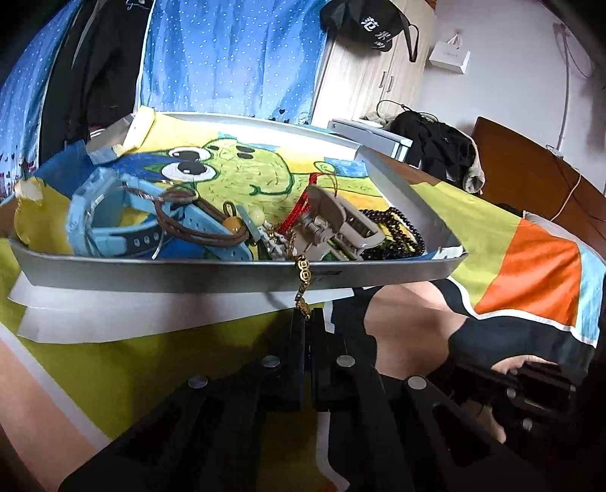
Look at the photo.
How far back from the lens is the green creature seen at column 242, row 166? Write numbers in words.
twenty-two centimetres

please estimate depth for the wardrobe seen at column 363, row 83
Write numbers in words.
eighty-three centimetres

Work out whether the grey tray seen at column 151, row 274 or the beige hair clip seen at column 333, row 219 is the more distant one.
the beige hair clip

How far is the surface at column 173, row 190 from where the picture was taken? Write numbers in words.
eleven centimetres

